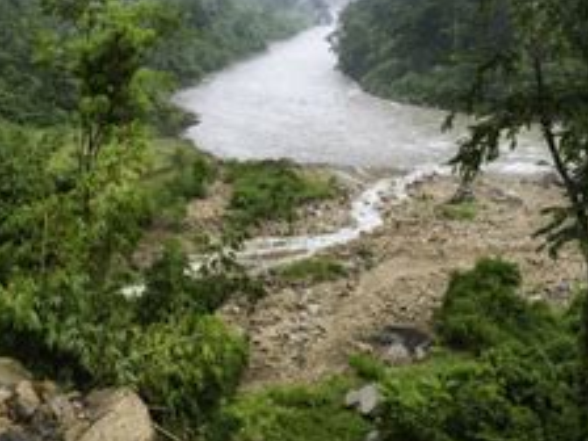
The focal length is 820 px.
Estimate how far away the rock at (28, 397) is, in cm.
669.7
